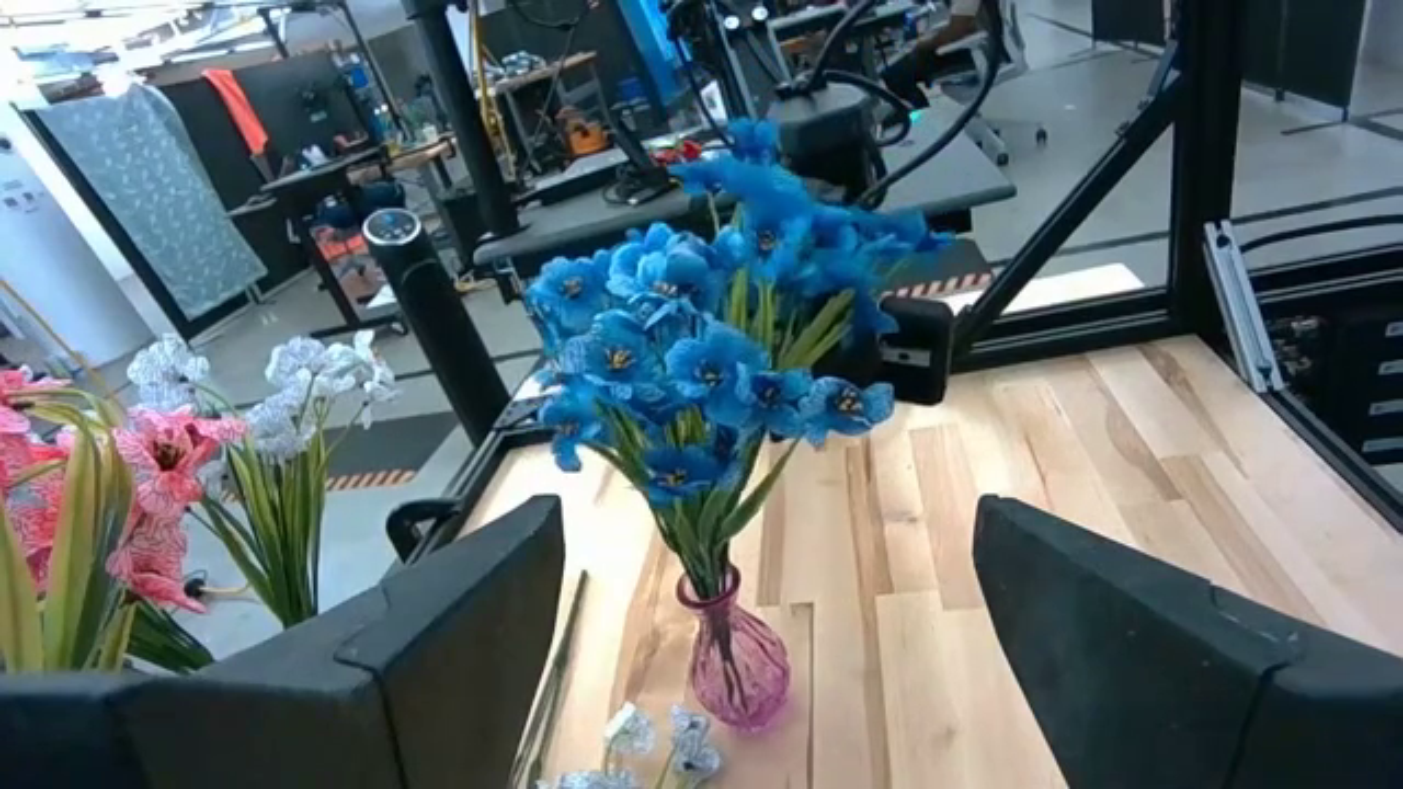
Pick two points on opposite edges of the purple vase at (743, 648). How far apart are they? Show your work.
Actual span ≈ 5.4 cm
Endpoints: (692, 658), (780, 642)
Span in pixels = √((780 − 692)² + (658 − 642)²) = 89 px
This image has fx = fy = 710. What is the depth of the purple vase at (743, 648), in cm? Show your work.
Depth = focal length × actual span / span in pixels = 710 × 5.4 / 89 = 43.1 cm
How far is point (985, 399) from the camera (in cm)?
66.7
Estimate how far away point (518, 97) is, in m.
5.570
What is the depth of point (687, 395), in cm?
24.7
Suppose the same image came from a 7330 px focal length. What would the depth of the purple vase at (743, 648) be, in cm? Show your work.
Depth = focal length × actual span / span in pixels = 7330 × 5.4 / 89 = 444.7 cm
